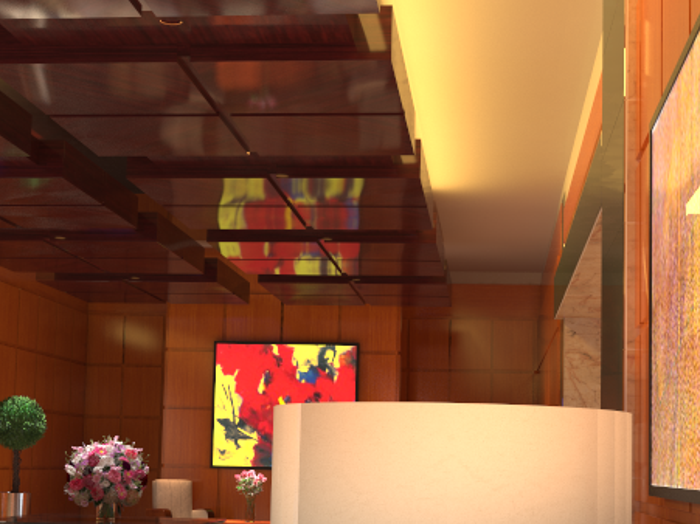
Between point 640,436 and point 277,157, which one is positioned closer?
point 640,436

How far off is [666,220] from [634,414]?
1733 mm

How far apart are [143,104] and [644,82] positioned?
3126 millimetres

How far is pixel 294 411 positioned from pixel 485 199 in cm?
1415

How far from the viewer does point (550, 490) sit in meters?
1.14

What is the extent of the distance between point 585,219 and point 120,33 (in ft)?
11.8

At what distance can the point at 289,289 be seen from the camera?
53.6ft

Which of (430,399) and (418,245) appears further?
(430,399)

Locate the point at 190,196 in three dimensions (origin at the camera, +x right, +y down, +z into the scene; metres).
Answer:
(-1.25, -0.51, 10.77)

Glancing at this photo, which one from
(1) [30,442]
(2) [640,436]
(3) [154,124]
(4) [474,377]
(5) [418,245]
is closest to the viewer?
(2) [640,436]

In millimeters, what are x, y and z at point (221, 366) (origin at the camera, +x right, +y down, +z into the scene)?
(-1760, 1432, 18707)

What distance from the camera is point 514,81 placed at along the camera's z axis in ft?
34.9

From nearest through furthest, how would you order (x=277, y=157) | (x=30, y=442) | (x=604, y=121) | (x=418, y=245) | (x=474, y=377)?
(x=604, y=121)
(x=277, y=157)
(x=418, y=245)
(x=30, y=442)
(x=474, y=377)

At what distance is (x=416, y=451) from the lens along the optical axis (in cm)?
113

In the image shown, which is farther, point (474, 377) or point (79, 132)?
point (474, 377)

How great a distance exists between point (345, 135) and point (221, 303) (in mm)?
9440

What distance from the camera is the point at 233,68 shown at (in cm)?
730

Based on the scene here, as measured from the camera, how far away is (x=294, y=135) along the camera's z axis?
8.73 metres

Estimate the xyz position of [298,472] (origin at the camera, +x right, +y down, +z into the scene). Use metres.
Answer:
(-0.04, 0.18, 1.20)

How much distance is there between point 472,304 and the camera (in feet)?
68.1

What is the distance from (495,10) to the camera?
9.02m

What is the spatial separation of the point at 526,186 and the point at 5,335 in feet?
23.8

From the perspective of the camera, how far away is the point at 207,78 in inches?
295
